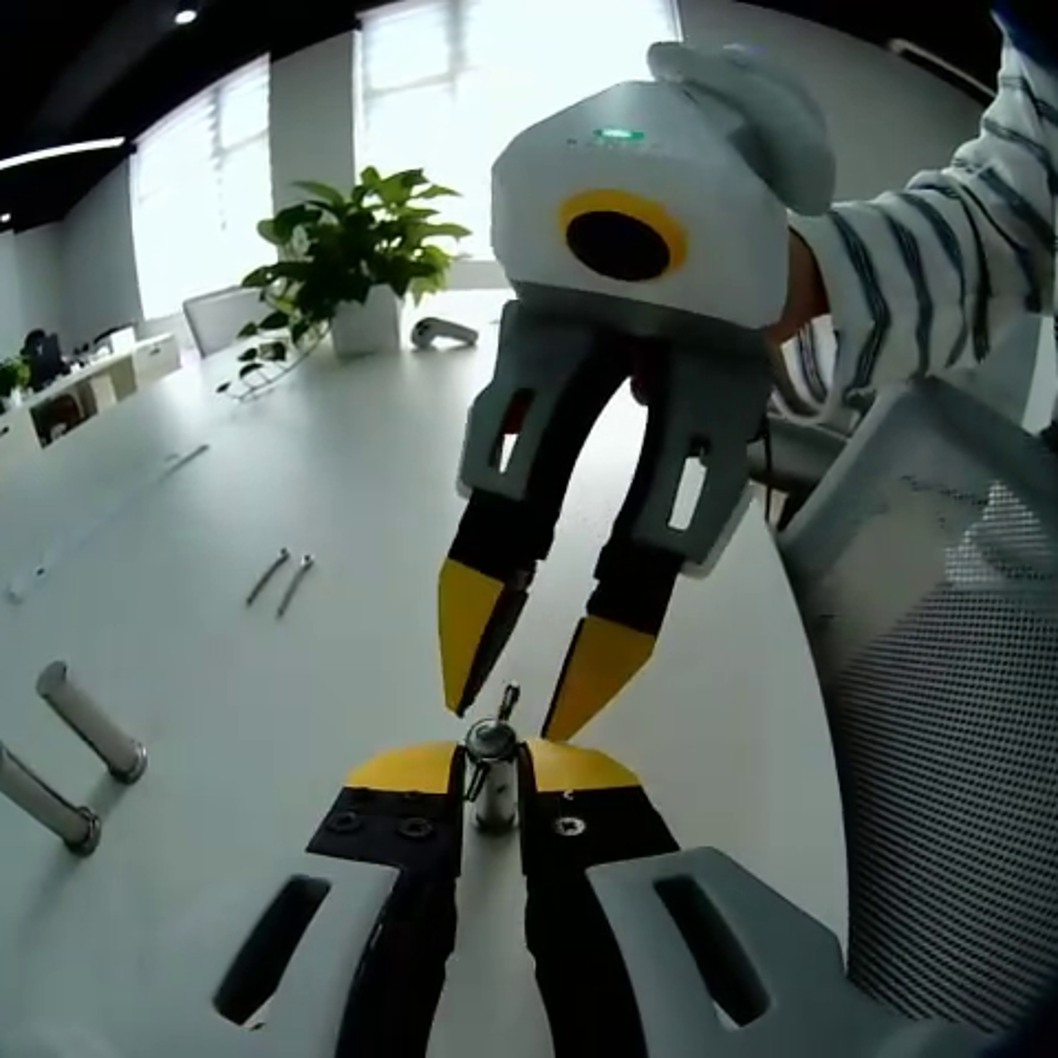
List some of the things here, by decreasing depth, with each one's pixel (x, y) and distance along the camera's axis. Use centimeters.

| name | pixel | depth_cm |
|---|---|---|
| gray mesh chair | [214, 320] | 129.3 |
| green potted plant | [347, 263] | 67.0 |

